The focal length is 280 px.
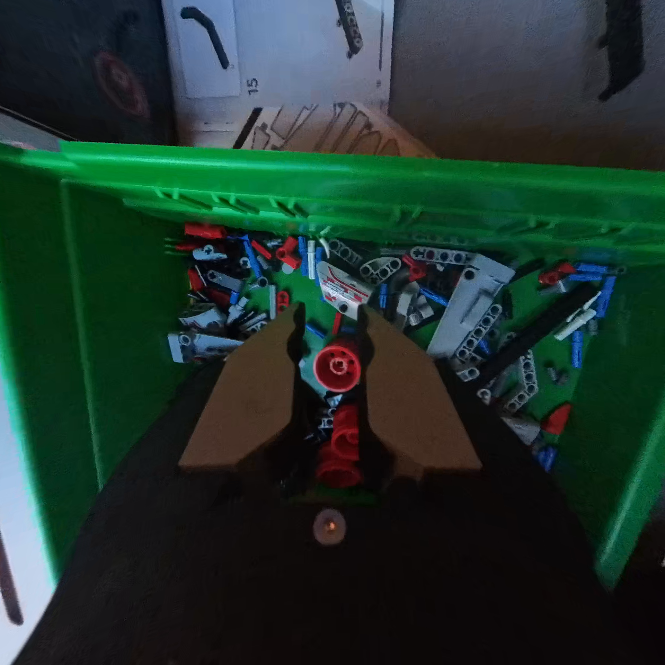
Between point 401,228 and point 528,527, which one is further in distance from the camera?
point 401,228

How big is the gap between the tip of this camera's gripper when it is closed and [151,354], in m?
0.117

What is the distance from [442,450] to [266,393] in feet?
0.161

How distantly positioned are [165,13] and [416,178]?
0.197m

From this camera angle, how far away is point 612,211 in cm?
8.2

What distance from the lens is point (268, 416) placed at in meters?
0.075

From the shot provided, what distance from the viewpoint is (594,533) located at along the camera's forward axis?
6.34 inches

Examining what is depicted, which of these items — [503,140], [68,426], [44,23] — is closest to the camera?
[44,23]

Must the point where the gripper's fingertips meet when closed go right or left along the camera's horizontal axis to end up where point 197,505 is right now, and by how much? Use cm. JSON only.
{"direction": "left", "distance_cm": 2.7}

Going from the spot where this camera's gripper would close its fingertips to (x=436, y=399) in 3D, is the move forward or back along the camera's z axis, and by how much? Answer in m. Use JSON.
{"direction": "back", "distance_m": 0.072}

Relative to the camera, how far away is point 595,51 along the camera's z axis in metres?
0.142

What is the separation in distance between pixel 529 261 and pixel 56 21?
0.786 feet

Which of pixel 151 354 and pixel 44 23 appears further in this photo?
pixel 151 354

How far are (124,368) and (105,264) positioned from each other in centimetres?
5.7

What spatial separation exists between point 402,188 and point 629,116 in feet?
0.539

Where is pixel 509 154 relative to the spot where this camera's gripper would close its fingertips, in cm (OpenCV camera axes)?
(10.0, -8.6, 0.5)

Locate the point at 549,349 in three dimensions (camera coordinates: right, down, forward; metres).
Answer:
(0.137, 0.011, 0.176)

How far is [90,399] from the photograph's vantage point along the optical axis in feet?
0.457

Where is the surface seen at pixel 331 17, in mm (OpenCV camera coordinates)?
(0, -168, 149)

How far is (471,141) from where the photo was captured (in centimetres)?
15.8

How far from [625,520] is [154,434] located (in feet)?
0.735

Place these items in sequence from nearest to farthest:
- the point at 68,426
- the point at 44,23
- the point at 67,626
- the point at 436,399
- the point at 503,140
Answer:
1. the point at 67,626
2. the point at 436,399
3. the point at 44,23
4. the point at 68,426
5. the point at 503,140

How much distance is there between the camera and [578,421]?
0.174 m

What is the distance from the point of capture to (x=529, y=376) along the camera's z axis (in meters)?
0.180

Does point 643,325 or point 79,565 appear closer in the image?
point 79,565

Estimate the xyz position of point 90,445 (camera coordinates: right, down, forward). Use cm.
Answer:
(-12.2, 5.7, 14.1)

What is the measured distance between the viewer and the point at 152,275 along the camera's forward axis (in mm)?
163
